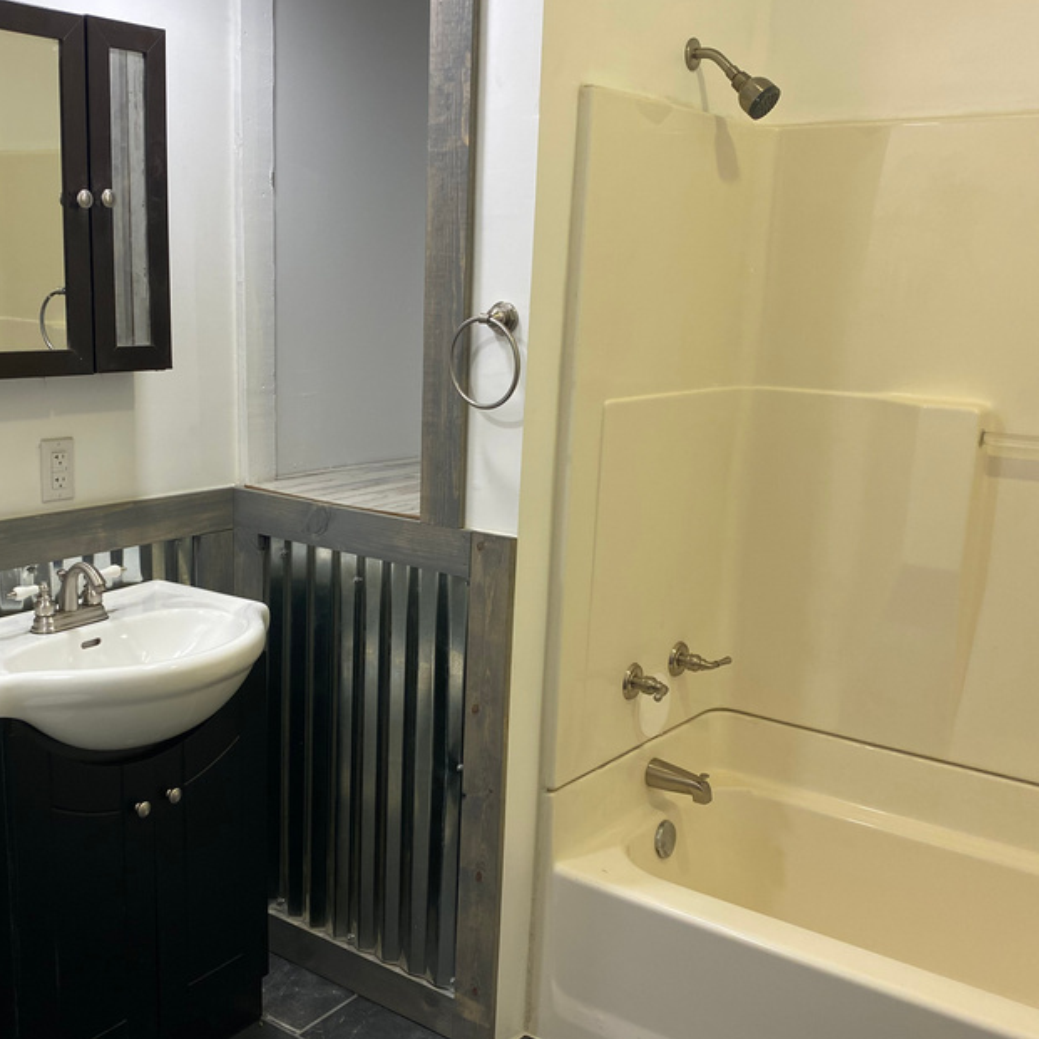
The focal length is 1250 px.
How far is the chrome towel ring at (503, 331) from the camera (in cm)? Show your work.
Endpoints: (493, 303), (493, 410)
Real size ≈ 18.0 cm
Size in pixels = 410 - 303 = 107 px
Distance = focal length · real size / size in pixels = 1250 · 18.0 / 107 = 210.3 cm
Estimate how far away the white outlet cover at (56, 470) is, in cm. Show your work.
Endpoints: (56, 437), (58, 503)
Real size ≈ 12.2 cm
Size in pixels = √((58 - 56)² + (503 - 437)²) = 66 px
Distance = focal length · real size / size in pixels = 1250 · 12.2 / 66 = 231.1 cm
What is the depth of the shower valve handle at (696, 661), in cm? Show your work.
Endpoints: (667, 670), (732, 658)
Real size ≈ 13.3 cm
Size in pixels = √((732 - 667)² + (670 - 658)²) = 66 px
Distance = focal length · real size / size in pixels = 1250 · 13.3 / 66 = 251.9 cm
